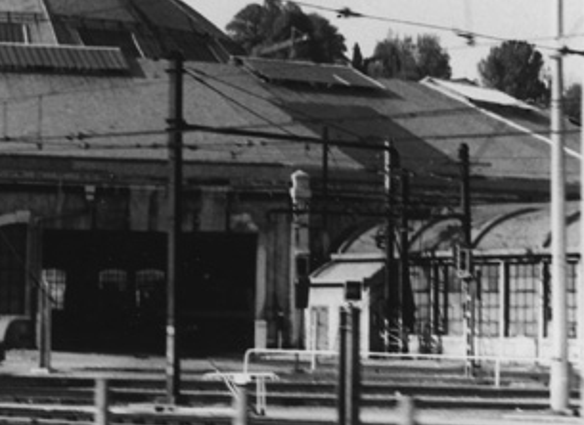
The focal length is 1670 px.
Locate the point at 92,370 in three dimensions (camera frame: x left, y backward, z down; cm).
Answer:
(519, -4368, 411)

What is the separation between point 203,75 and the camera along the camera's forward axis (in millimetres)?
61883

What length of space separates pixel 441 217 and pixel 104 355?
1174 centimetres

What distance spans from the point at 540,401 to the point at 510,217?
67.0ft

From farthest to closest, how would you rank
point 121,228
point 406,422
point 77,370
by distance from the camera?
point 121,228, point 77,370, point 406,422

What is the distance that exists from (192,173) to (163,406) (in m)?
25.6

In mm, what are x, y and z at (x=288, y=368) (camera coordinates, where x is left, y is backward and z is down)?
(102, -43784, 4061)

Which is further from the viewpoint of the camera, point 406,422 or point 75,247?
point 75,247

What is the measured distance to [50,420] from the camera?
26.1m

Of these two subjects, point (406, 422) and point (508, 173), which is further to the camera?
point (508, 173)

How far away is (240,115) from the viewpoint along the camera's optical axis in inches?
2326

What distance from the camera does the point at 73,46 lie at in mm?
61504

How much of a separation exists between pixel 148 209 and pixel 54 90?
266 inches

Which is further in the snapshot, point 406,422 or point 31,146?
point 31,146

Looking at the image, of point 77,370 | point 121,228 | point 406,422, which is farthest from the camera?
point 121,228

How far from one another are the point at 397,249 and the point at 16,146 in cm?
1296

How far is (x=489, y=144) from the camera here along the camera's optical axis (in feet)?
212

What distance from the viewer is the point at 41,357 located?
41357 millimetres

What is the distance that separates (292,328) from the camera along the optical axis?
55131 millimetres

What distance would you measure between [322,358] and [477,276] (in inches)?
255

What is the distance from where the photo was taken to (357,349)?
1849cm

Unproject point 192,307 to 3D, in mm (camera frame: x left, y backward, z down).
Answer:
(3369, -56634, 3198)

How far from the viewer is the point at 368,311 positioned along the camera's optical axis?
49.6 meters
